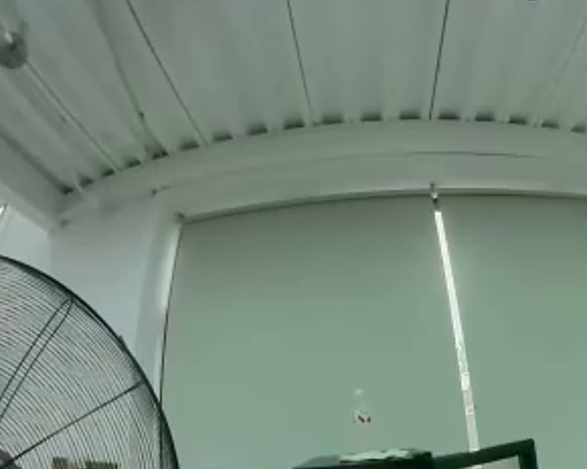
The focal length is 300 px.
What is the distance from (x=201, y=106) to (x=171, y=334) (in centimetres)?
141.3

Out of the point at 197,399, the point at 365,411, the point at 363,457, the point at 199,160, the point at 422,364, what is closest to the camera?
the point at 363,457

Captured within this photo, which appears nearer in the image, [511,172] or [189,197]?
[511,172]

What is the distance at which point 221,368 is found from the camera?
168.7 cm

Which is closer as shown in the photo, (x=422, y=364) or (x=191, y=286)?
(x=422, y=364)

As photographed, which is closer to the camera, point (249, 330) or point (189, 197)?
point (249, 330)

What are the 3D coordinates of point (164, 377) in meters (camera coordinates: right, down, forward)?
(-0.824, 0.790, 1.783)

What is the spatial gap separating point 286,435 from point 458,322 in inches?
43.46

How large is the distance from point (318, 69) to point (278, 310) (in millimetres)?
1381

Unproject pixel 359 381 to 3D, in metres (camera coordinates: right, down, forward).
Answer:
(0.299, 0.729, 1.401)

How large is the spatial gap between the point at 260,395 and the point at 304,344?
365 mm

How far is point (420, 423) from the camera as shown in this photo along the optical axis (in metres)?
1.18

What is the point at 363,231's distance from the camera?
190.5 centimetres

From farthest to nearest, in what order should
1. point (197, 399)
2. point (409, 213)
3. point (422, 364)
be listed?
point (409, 213)
point (197, 399)
point (422, 364)

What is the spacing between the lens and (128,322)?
6.004ft

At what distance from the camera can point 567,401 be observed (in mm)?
969

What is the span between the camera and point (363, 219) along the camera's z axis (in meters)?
1.96

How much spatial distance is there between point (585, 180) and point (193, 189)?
9.063ft

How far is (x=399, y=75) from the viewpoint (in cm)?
174.5

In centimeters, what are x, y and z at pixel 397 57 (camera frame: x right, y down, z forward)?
(49.3, -101.5, 165.4)

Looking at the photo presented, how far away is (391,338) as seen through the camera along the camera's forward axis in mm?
1471

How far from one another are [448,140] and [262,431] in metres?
2.03

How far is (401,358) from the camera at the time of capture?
4.577ft
